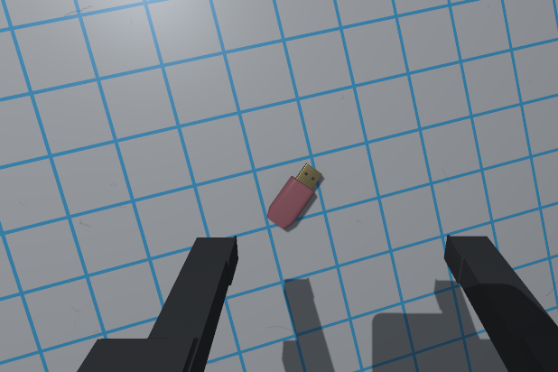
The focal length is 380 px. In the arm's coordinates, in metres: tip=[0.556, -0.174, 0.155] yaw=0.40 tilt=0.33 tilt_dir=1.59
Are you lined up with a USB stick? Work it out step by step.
USB stick: at (293, 197)
Going straight down, the gripper lands at: (308, 199)
Error right in the image ≈ -0.009 m
Error up in the image ≈ 0.002 m
Image right, in the arm's axes = (cos(yaw), sin(yaw)) = (cos(0.40), sin(0.40)) = (0.921, 0.389)
Image up, in the arm's axes = (-sin(yaw), cos(yaw)) = (-0.389, 0.921)
Move = error right × image right + error up × image up = -0.009 × (0.921, 0.389) + 0.002 × (-0.389, 0.921) = (-0.009, -0.002) m
Goal = tip + move = (0.556, -0.174) + (-0.009, -0.002) = (0.547, -0.176) m
Length of the move = √((-0.009)² + (-0.002)²) = 0.009 m
Lined up (within 0.02 m)? 0.009 < 0.02, so yes
